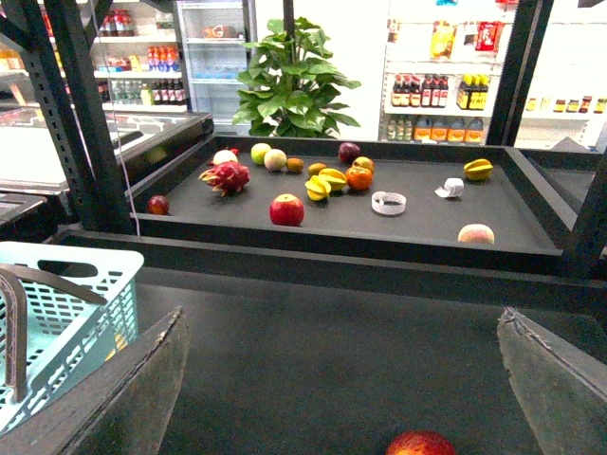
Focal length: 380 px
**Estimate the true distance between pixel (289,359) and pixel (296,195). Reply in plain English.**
Pixel (289,359) and pixel (296,195) sit about 25.3 inches from each other.

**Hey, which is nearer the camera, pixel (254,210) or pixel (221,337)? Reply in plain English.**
From the camera's viewpoint, the closer of pixel (254,210) and pixel (221,337) is pixel (221,337).

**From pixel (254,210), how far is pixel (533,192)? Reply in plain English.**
The distance from pixel (254,210) to pixel (533,192) is 32.1 inches.

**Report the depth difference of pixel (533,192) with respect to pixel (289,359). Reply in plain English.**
The extra depth of pixel (533,192) over pixel (289,359) is 17.8 inches.

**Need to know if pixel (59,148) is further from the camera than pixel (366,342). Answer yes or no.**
yes

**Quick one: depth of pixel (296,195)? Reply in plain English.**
In this image, the depth of pixel (296,195) is roughly 46.9 inches.

